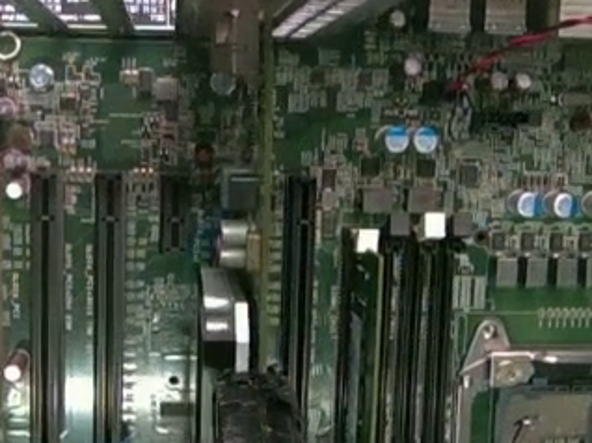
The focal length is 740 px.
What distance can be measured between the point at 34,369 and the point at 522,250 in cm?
16.7

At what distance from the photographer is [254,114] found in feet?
0.78

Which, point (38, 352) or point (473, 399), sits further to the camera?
point (473, 399)

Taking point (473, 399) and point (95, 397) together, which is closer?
point (95, 397)

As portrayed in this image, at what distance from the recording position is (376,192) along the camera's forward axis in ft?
0.80

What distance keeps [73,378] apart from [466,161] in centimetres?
14.9

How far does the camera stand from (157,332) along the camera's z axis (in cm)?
24.1

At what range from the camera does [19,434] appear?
237mm

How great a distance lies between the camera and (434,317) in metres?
0.25

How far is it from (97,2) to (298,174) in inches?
3.70

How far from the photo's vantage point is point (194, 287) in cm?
24.1

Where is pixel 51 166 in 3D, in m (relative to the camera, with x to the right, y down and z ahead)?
(-0.079, -0.018, 0.229)

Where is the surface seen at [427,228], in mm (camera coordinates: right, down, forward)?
(40, 2, 233)

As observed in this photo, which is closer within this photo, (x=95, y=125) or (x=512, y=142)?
(x=95, y=125)

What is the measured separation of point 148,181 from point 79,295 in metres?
0.04

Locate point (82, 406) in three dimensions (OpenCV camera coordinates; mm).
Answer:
(-70, 61, 239)

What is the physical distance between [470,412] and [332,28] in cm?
14.1

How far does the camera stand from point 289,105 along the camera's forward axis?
240mm

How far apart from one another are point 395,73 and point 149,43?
8.1 centimetres

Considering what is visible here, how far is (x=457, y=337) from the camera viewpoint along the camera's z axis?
259 millimetres

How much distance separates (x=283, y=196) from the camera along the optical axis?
24.0cm
